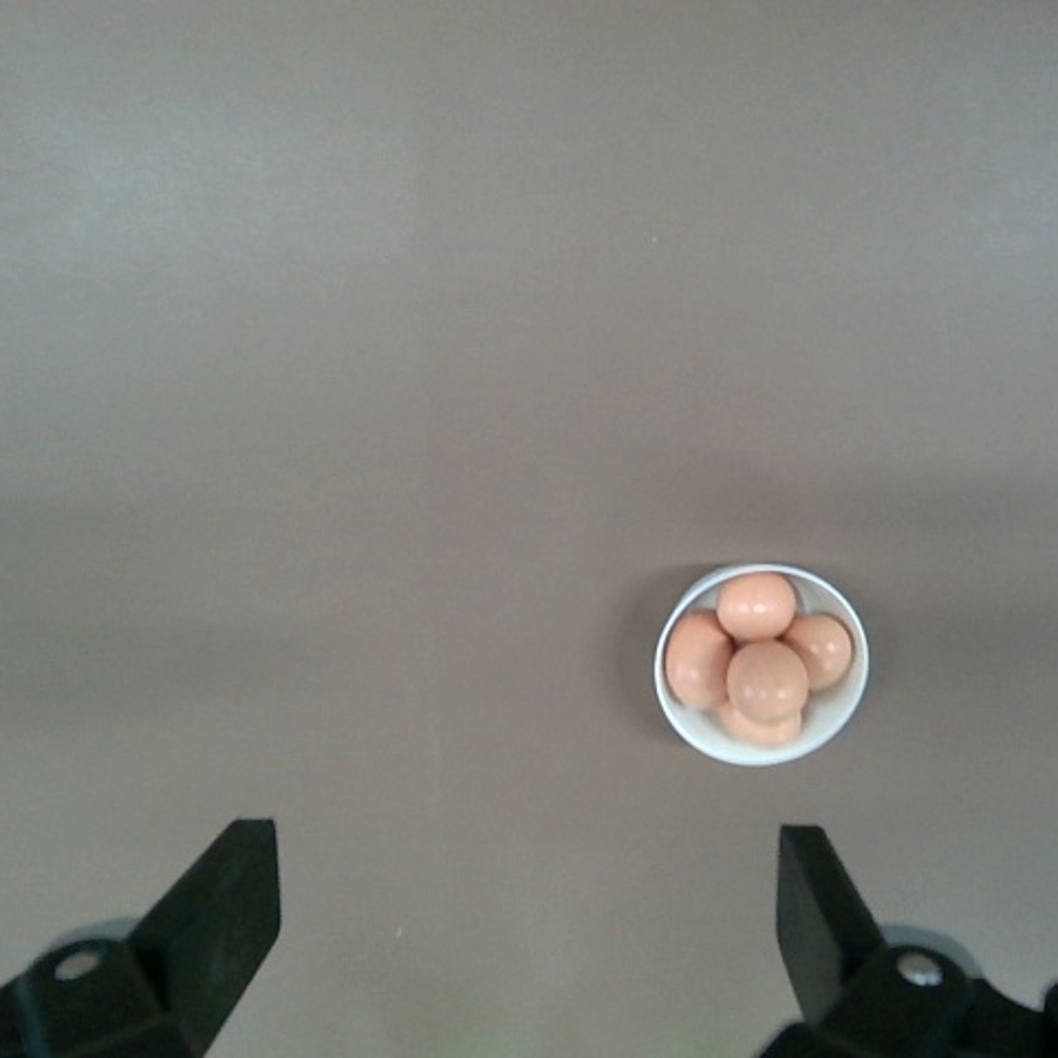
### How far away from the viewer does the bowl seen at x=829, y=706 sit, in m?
0.485 m from the camera.

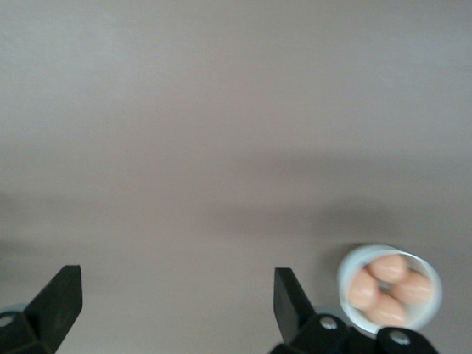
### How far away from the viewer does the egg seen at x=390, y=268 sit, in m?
0.409 m from the camera.

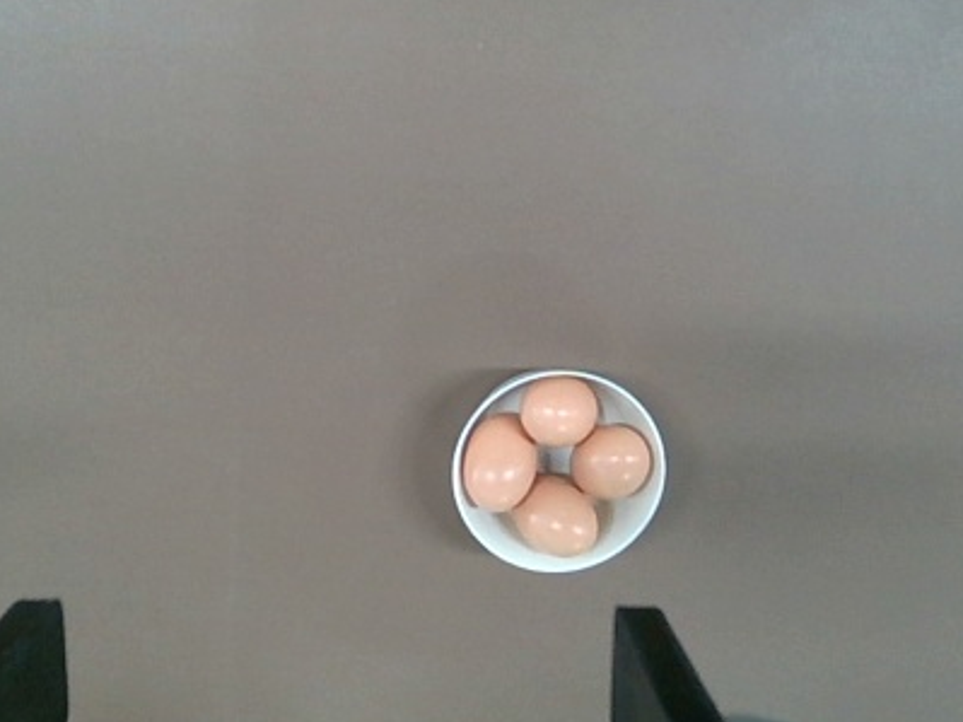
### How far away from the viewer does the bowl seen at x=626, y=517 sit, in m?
0.532 m from the camera.

